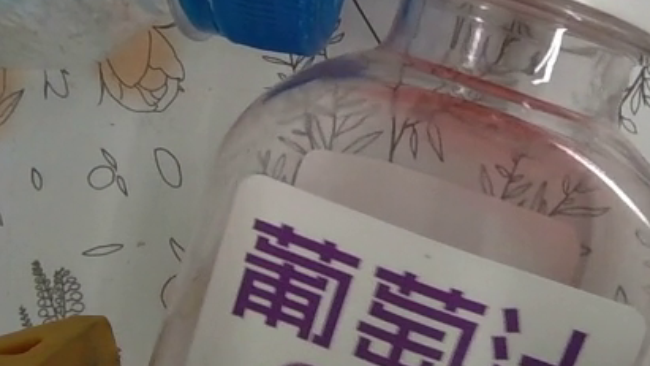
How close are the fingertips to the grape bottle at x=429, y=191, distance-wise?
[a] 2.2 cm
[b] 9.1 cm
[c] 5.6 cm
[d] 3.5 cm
d
